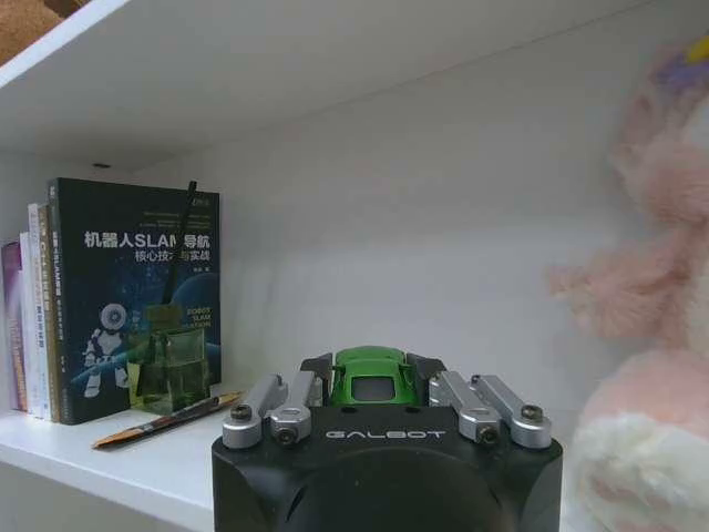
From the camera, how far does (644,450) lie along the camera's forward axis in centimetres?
16.9

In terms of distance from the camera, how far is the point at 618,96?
341 millimetres

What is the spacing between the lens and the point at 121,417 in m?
0.462

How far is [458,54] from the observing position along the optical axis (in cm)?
38.6

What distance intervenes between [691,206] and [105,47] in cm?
42.3

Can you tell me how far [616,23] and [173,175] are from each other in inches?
22.03

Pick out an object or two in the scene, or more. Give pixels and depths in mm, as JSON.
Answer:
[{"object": "green toy car", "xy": [372, 374], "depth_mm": 201}]

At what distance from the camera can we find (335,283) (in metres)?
0.489

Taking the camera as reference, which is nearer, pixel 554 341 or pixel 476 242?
pixel 554 341

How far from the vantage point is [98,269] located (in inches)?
18.56

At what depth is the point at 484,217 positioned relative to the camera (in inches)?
15.69

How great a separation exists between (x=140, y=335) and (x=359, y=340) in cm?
24.4

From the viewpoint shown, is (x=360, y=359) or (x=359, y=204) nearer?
(x=360, y=359)

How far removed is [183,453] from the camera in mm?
346

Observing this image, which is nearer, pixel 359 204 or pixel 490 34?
pixel 490 34

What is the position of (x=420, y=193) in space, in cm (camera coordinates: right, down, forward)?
(7.1, -7.5, 43.2)

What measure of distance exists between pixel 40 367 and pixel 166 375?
159 mm

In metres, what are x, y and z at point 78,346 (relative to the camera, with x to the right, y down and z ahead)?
(-0.286, 0.082, 0.452)
